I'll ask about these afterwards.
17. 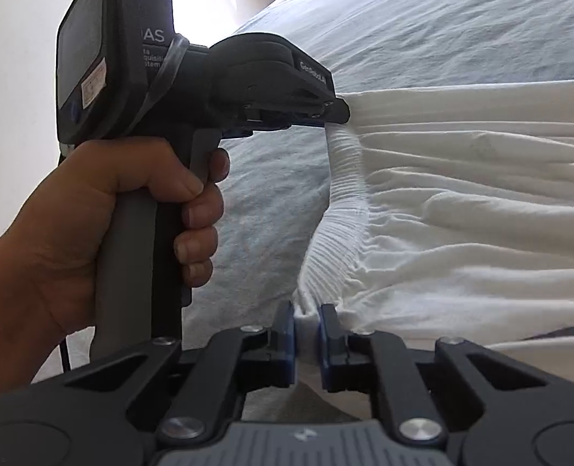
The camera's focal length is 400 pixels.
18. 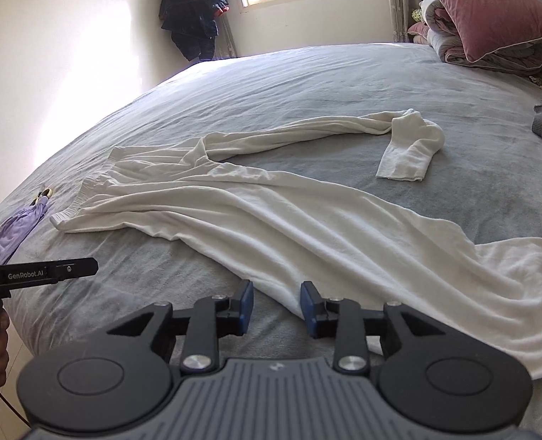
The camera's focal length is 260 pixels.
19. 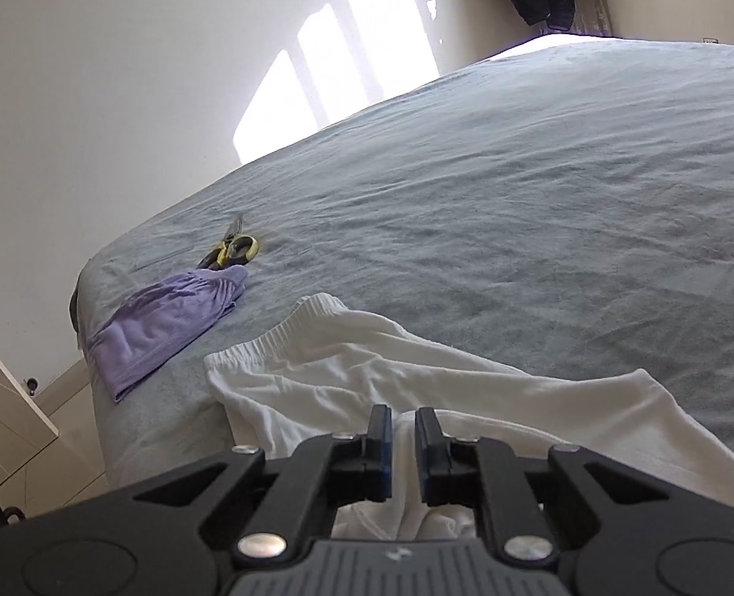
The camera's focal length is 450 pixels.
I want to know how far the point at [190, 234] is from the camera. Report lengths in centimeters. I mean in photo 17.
approx. 19.3 centimetres
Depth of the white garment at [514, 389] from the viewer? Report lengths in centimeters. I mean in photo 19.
approx. 23.0 centimetres
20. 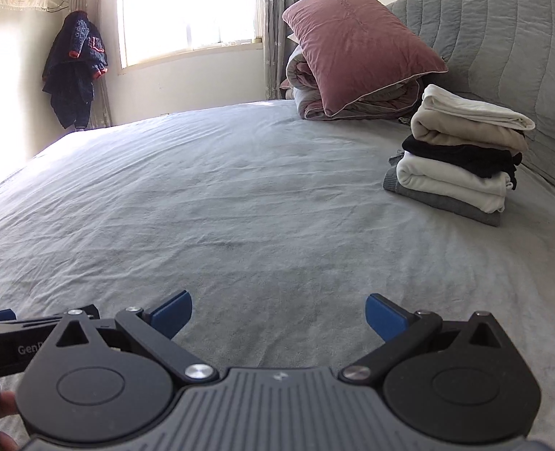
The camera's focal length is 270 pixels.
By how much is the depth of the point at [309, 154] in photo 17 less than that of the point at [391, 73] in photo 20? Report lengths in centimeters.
30.2 centimetres
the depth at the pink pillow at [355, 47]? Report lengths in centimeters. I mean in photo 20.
approx. 64.9 centimetres
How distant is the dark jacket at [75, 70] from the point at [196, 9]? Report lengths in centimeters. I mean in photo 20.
approx. 128.5 centimetres
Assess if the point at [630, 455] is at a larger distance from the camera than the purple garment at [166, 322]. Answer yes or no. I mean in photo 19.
no
